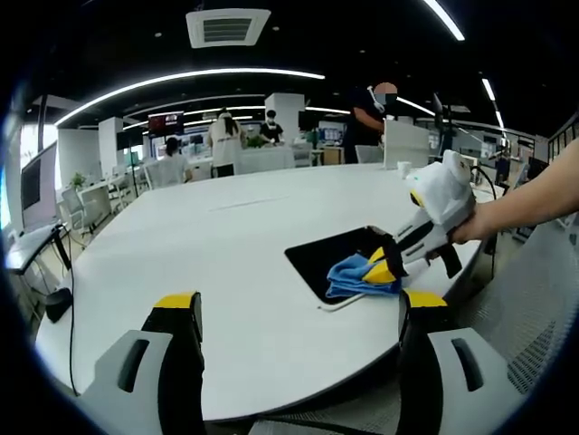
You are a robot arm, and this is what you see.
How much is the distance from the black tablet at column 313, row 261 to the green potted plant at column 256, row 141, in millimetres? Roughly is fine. 3526
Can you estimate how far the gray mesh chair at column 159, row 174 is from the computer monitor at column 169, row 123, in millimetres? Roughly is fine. 1097
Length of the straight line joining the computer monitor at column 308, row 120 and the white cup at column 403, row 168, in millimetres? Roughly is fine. 3835
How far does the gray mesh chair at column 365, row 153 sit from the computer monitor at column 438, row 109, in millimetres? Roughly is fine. 1186
